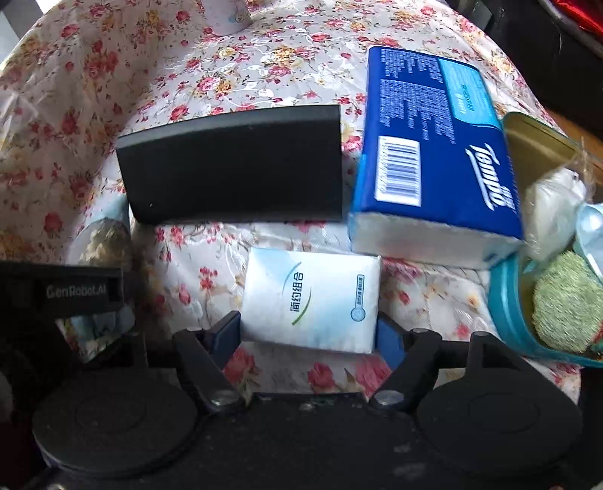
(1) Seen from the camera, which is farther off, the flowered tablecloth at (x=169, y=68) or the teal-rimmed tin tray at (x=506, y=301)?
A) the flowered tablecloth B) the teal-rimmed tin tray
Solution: A
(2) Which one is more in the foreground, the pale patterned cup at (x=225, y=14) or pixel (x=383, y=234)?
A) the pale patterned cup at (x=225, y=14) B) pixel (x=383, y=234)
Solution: B
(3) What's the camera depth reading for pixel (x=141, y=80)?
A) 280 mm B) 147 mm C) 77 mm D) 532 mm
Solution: A
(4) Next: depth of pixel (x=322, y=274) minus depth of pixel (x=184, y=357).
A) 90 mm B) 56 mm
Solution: B
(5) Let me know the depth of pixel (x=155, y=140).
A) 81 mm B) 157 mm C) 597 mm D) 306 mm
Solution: B
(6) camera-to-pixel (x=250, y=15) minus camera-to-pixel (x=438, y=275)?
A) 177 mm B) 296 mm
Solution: A
